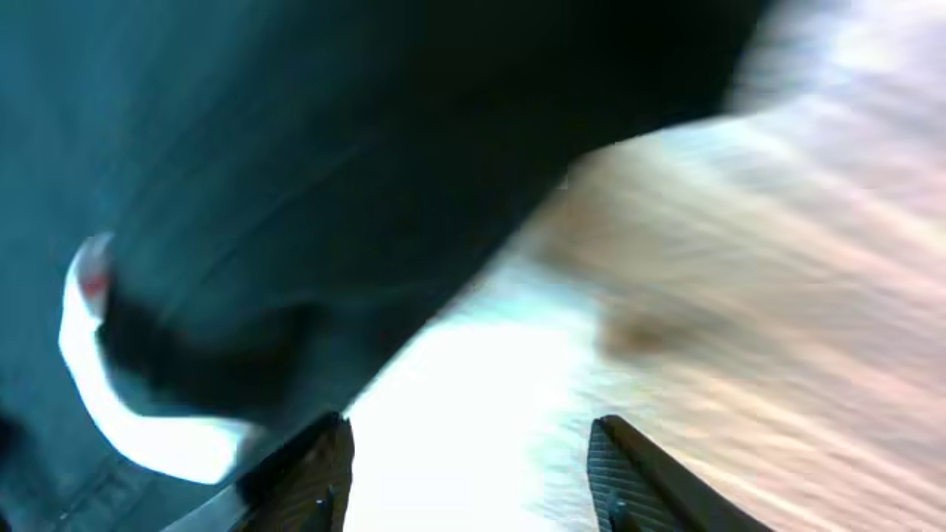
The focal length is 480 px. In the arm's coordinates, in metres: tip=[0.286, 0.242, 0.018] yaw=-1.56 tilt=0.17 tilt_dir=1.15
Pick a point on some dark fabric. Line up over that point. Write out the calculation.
Dark fabric: pixel (311, 147)
Spot straight below the gripper: (484, 372)
Gap right in the picture ≈ -0.038 m
Gap up in the picture ≈ 0.053 m
Picture right, in the arm's axes = (cos(yaw), sin(yaw)) = (cos(-1.56), sin(-1.56)) = (0.011, -1.000)
Picture up, in the arm's axes = (-sin(yaw), cos(yaw)) = (1.000, 0.011)
Move = gap right × picture right + gap up × picture up = -0.038 × (0.011, -1.000) + 0.053 × (1.000, 0.011) = (0.053, 0.039) m
Goal = tip + move = (0.286, 0.242) + (0.053, 0.039) = (0.339, 0.281) m
Length of the move = √(0.053² + 0.039²) = 0.066 m
Lined up to begin with (within 0.02 m)? 0.066 ≥ 0.02, so no
